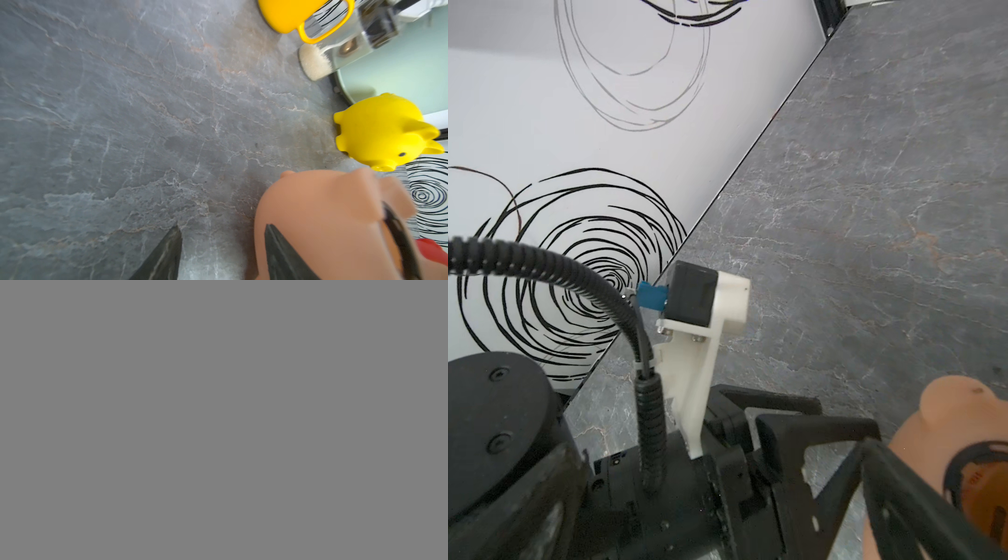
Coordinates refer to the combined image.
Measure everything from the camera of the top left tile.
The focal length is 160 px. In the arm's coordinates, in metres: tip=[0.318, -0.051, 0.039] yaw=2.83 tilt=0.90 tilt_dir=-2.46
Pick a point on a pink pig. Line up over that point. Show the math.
Pink pig: pixel (327, 213)
Where the gripper would land: (197, 219)
Gap right in the picture ≈ 0.041 m
Gap up in the picture ≈ 0.011 m
Picture right, in the arm's axes = (cos(yaw), sin(yaw)) = (cos(2.83), sin(2.83)) = (-0.952, 0.307)
Picture up, in the arm's axes = (-sin(yaw), cos(yaw)) = (-0.307, -0.952)
Move = gap right × picture right + gap up × picture up = 0.041 × (-0.952, 0.307) + 0.011 × (-0.307, -0.952) = (-0.042, 0.002) m
Target = tip + move = (0.318, -0.051) + (-0.042, 0.002) = (0.276, -0.049) m
Length of the move = √((-0.042)² + 0.002²) = 0.042 m
Lined up before the move (within 0.02 m)? 0.042 ≥ 0.02, so no
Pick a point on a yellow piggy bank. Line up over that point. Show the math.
Yellow piggy bank: pixel (380, 133)
Where the gripper would land: (197, 219)
Gap right in the picture ≈ 0.265 m
Gap up in the picture ≈ 0.094 m
Picture right, in the arm's axes = (cos(yaw), sin(yaw)) = (cos(2.83), sin(2.83)) = (-0.952, 0.307)
Picture up, in the arm's axes = (-sin(yaw), cos(yaw)) = (-0.307, -0.952)
Move = gap right × picture right + gap up × picture up = 0.265 × (-0.952, 0.307) + 0.094 × (-0.307, -0.952) = (-0.281, -0.008) m
Target = tip + move = (0.318, -0.051) + (-0.281, -0.008) = (0.037, -0.059) m
Length of the move = √((-0.281)² + (-0.008)²) = 0.281 m
Lined up before the move (within 0.02 m)? 0.281 ≥ 0.02, so no
